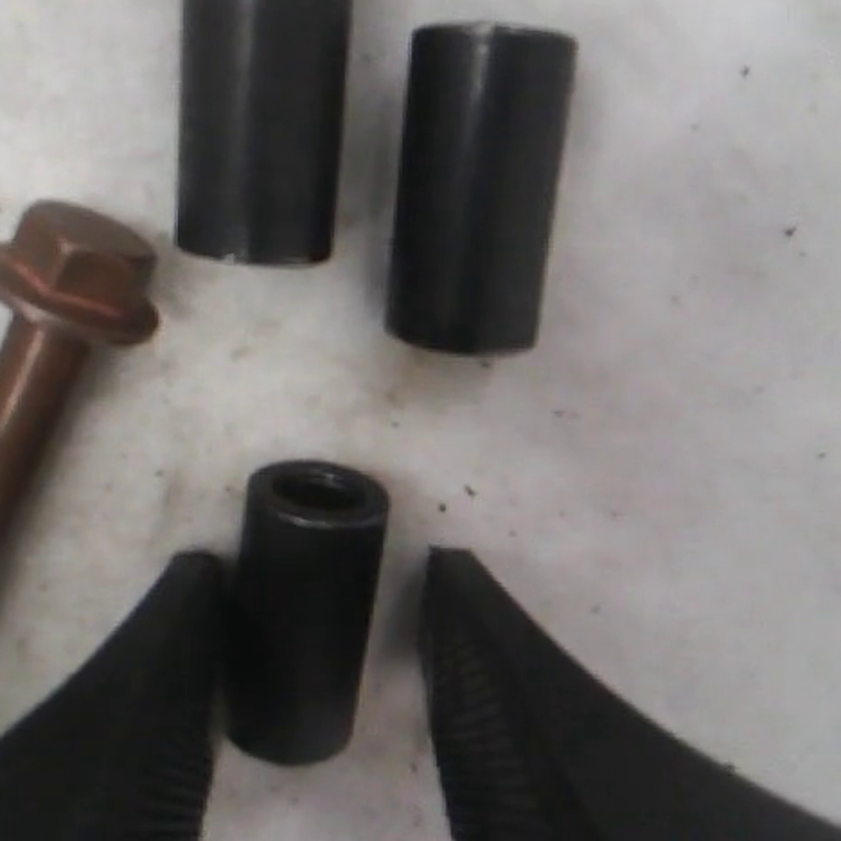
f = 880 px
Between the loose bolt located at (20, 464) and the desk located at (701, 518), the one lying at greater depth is the desk.
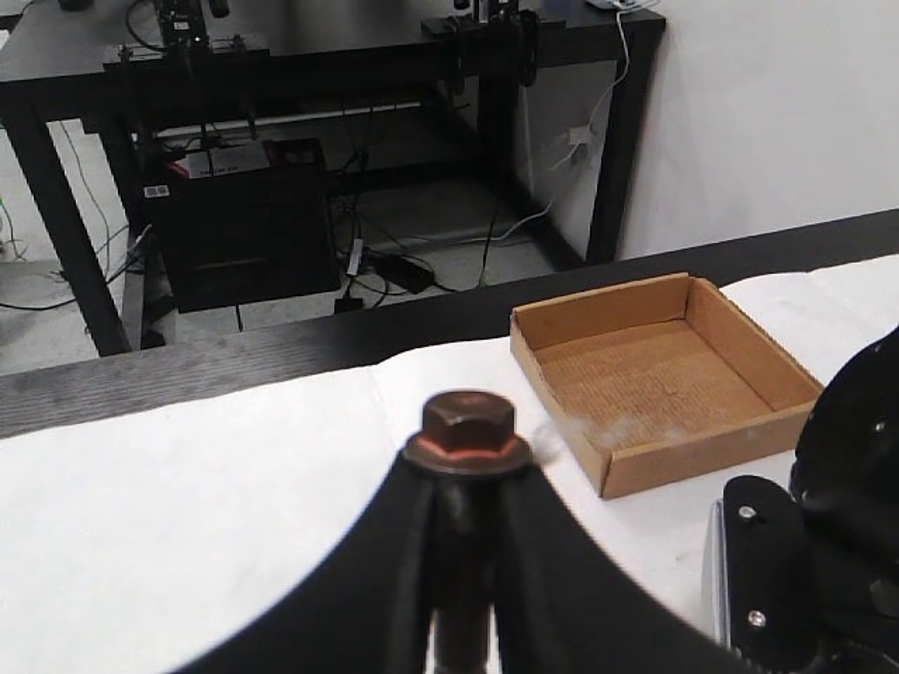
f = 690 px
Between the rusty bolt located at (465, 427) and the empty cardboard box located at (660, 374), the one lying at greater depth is the empty cardboard box.
